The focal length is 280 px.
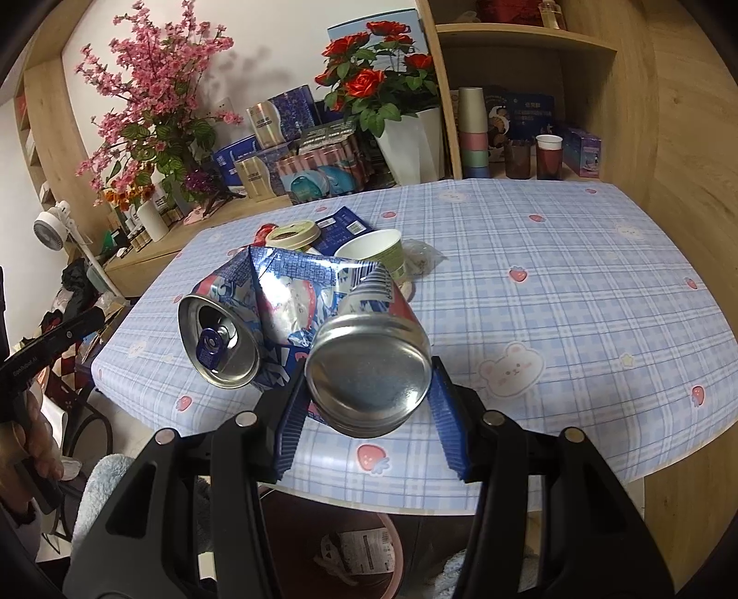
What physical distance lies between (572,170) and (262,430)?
0.868 m

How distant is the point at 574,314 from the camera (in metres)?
0.260

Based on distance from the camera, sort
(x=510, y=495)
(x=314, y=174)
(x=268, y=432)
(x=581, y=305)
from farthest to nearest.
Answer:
1. (x=314, y=174)
2. (x=581, y=305)
3. (x=268, y=432)
4. (x=510, y=495)

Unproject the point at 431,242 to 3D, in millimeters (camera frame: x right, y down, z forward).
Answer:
(95, -81, 423)

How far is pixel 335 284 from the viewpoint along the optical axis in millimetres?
113

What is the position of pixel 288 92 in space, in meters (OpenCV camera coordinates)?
(-0.240, -0.598, 0.657)

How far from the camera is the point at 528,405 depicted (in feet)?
0.687

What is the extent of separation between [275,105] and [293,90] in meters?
0.076

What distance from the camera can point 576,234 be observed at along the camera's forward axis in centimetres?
35.7

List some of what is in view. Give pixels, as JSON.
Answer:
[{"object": "brown bin", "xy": [365, 562]}, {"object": "crushed blue can", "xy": [323, 323]}]

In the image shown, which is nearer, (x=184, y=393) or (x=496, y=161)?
(x=184, y=393)

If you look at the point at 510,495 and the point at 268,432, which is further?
the point at 268,432

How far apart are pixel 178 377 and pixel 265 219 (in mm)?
462

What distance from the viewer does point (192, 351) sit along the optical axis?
0.430 feet

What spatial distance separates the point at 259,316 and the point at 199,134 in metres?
1.153

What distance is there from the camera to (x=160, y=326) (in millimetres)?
443

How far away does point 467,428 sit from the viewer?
7.3 cm

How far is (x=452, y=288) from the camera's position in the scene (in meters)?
0.339
